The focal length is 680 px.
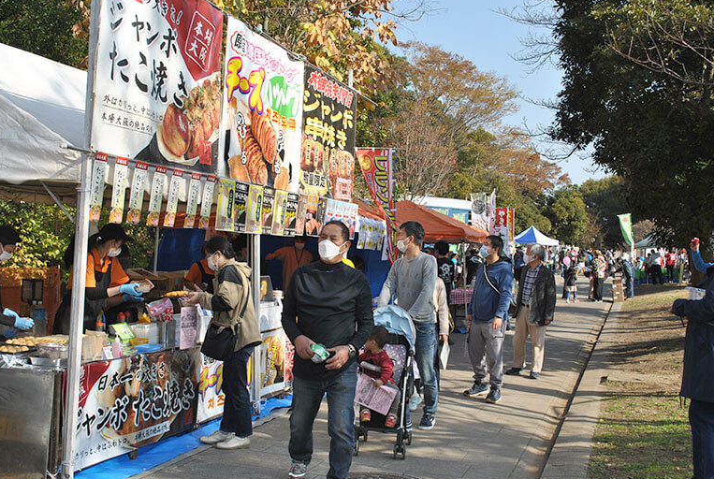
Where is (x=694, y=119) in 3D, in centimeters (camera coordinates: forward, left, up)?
(1080, -540, 192)

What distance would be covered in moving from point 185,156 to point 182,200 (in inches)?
16.1

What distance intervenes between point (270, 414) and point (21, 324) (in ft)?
9.46

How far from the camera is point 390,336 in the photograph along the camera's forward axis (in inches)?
248

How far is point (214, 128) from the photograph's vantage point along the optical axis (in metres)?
6.64

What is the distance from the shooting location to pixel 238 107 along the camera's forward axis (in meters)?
7.06

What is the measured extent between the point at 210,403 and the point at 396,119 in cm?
2455

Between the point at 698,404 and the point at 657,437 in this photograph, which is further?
the point at 657,437

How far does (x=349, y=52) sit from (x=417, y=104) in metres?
17.7

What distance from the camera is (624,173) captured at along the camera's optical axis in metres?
12.2

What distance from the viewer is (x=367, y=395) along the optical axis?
5990 mm

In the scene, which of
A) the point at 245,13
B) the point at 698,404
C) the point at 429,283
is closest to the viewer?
the point at 698,404

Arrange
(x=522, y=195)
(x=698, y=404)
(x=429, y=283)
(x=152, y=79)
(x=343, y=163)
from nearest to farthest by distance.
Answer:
(x=698, y=404) < (x=152, y=79) < (x=429, y=283) < (x=343, y=163) < (x=522, y=195)

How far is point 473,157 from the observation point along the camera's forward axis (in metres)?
43.7

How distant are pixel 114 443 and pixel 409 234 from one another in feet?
11.0

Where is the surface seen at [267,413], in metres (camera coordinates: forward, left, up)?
(7.52, 1.00, -1.93)

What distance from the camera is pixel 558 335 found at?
52.7 ft

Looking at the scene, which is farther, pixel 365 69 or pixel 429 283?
pixel 365 69

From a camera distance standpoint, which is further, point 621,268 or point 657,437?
point 621,268

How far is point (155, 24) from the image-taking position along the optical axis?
5653 mm

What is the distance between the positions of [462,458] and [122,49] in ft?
15.1

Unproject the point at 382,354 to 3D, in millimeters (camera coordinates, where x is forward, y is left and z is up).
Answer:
(6030, -226, -1024)

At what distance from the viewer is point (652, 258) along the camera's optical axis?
3825cm
